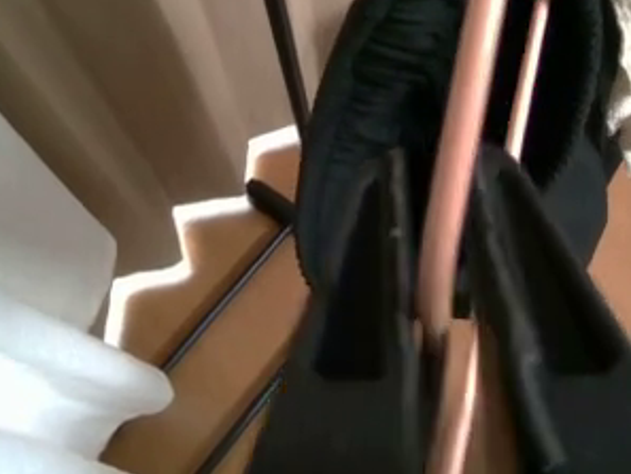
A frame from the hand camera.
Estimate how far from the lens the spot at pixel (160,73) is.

Approximately 958 mm.

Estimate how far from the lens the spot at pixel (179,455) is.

Approximately 1114 mm.

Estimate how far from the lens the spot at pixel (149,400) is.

Approximately 800 mm.

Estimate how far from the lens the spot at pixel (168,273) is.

Approximately 1254 mm.

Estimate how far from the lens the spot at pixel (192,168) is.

Approximately 1174 mm.

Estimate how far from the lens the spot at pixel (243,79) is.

Approximately 1175 mm.

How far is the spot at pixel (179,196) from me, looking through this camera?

Approximately 1237 mm.

